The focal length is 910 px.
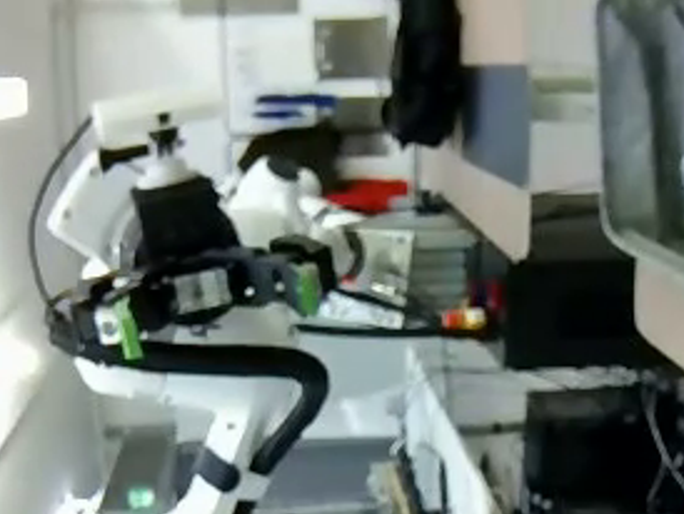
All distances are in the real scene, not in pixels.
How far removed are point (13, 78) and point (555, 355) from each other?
11.827ft

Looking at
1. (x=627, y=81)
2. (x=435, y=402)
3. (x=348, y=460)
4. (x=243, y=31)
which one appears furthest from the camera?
(x=243, y=31)

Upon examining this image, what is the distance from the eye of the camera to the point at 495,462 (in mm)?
2783

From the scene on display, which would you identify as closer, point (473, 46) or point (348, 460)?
point (473, 46)

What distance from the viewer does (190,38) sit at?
5.544 metres

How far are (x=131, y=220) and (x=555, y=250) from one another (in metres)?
1.376

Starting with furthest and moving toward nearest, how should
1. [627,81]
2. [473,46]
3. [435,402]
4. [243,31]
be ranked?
1. [243,31]
2. [435,402]
3. [473,46]
4. [627,81]

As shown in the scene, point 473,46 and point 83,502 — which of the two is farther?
point 83,502

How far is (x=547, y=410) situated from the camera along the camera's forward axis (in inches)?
104.47

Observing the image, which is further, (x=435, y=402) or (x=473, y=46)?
(x=435, y=402)

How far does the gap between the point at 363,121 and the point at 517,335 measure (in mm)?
4002

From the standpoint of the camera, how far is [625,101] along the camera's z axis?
75.5 centimetres

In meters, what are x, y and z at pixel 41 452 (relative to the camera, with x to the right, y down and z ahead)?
(-1.573, 0.979, 4.473)

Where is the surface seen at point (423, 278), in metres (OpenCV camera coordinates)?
(0.190, 0.049, 2.139)

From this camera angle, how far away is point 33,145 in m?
4.765

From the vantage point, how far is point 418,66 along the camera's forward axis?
2132 mm

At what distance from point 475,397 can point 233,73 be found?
3482 millimetres

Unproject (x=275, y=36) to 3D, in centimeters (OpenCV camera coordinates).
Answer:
(-42.0, -137.4, 554.7)

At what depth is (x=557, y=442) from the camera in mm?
2658

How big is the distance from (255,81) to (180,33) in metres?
0.564

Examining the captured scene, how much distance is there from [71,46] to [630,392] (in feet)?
13.853

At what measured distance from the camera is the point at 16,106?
4.468m

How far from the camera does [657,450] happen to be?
262.6 cm
